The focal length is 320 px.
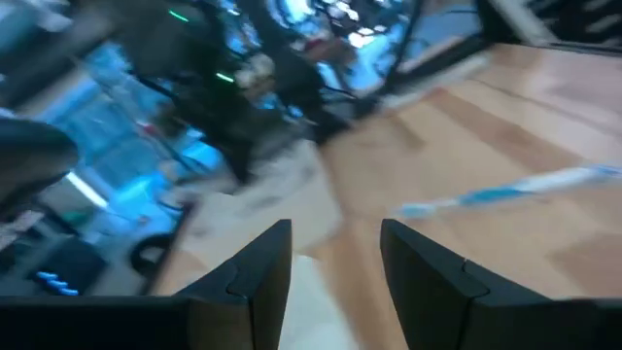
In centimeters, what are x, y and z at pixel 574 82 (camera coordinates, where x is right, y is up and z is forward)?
(31.6, 11.6, 37.6)

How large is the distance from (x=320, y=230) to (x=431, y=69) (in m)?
0.41

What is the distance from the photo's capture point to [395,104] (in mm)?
585

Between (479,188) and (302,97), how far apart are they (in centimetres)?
38.5

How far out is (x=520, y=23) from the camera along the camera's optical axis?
0.51m

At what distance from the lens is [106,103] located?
13.364ft

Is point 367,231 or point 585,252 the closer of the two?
point 585,252

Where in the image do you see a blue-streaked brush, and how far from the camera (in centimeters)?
(505,190), 30.3 centimeters

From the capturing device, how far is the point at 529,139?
34.0 centimetres

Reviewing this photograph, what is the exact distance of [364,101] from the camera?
0.63m

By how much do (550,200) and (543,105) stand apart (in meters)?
0.17

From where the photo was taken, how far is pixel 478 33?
0.60 m

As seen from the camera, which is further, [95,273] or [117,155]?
[117,155]

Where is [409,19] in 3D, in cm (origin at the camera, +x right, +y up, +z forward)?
(17.5, 28.6, 56.7)

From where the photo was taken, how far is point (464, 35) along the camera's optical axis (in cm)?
66.1

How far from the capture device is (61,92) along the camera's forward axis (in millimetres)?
3979

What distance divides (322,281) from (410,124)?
0.30 metres

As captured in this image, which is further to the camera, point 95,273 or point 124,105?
point 124,105
